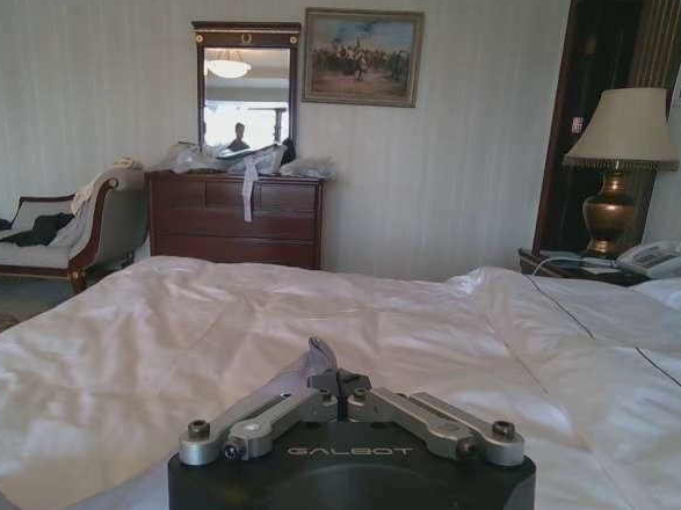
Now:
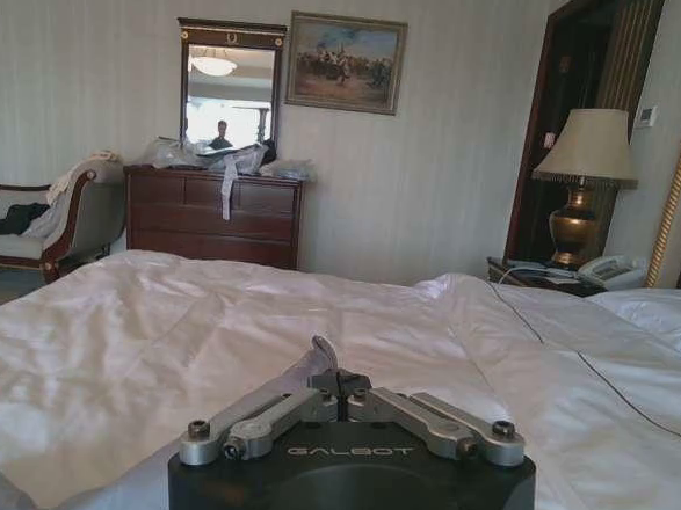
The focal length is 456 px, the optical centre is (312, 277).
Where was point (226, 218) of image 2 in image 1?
[248, 220]
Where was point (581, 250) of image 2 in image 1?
[619, 238]
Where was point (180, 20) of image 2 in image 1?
[194, 23]
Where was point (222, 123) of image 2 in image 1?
[239, 125]
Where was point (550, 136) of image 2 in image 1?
[578, 120]
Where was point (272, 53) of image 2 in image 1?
[287, 52]
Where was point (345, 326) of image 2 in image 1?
[379, 326]
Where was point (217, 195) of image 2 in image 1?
[238, 197]
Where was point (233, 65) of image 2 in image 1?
[248, 66]
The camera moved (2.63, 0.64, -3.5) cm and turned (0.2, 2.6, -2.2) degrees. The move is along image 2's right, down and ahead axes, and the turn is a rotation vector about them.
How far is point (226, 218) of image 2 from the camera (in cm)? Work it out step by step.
Match in image 1: (248, 220)
Lens distortion: small
With the camera's turn undone = (248, 220) rotated by (-0.2, -2.6, 2.2) degrees = (229, 218)
Disparity in x = 229 - 226 = 3 px, too small to triangulate
Depth ≈ 301.2 cm
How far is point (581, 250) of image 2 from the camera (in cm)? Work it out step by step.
Match in image 1: (619, 238)
Lens distortion: small
With the camera's turn undone = (619, 238) rotated by (-0.2, -2.6, 2.2) degrees = (591, 252)
Disparity in x = 591 - 581 = 10 px
Pixels from centre = 591 - 312 = 279 px
Depth = (focal length * move right - pixels from centre * move ahead) / disparity = (456 * 2.63 - 279 * (-3.5)) / 10 = (1199.28 - (-976.5)) / 10 = 2175.78 / 10 = 217.6 cm
